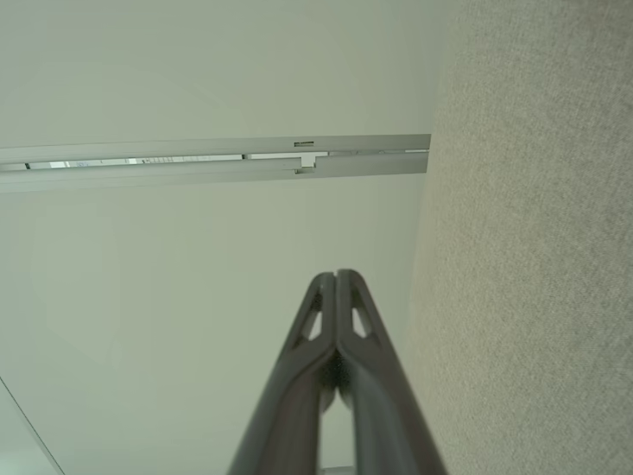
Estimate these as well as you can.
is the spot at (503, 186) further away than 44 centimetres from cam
No

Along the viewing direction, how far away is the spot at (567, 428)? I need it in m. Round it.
About 0.21 metres

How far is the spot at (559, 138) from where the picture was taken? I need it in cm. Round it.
About 21 centimetres

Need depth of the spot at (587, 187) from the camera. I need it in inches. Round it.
About 7 inches

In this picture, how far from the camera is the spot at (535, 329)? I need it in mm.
About 230 millimetres

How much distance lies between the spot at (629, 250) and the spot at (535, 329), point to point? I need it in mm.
About 80 millimetres

